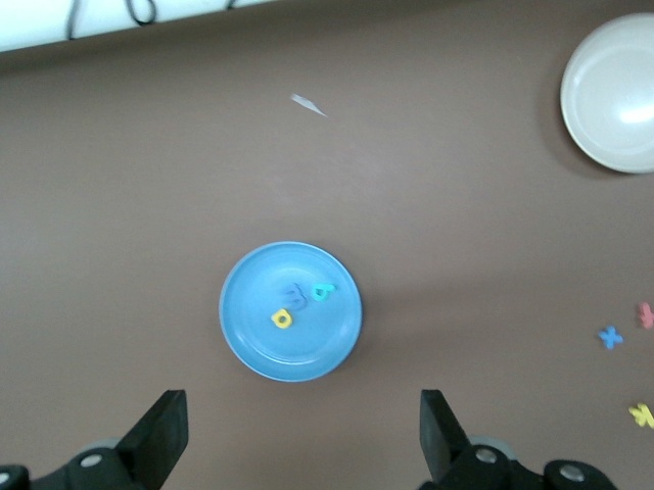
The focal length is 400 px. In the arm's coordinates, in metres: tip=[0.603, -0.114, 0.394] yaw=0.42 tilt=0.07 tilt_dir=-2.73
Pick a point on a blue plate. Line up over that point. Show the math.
Blue plate: at (291, 276)
Spot straight below the gripper: (341, 270)
Offset right in the image ≈ -0.072 m
Offset up in the image ≈ -0.009 m
Image right, in the arm's axes = (cos(yaw), sin(yaw)) = (cos(0.42), sin(0.42)) = (0.913, 0.408)
Image up, in the arm's axes = (-sin(yaw), cos(yaw)) = (-0.408, 0.913)
Move = offset right · image right + offset up · image up = -0.072 · (0.913, 0.408) + (-0.009) · (-0.408, 0.913) = (-0.062, -0.038) m
Goal = tip + move = (0.603, -0.114) + (-0.062, -0.038) = (0.541, -0.152) m
Distance to move = √((-0.062)² + (-0.038)²) = 0.073 m
Lined up to begin with (within 0.02 m)? 0.073 ≥ 0.02, so no
